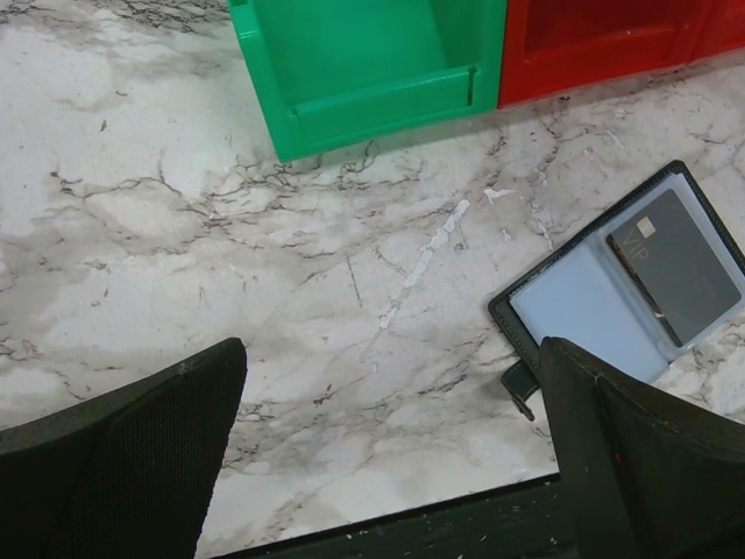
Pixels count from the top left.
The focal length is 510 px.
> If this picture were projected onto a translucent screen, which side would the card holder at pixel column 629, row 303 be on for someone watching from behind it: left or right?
Left.
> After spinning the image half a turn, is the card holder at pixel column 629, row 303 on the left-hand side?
Yes.
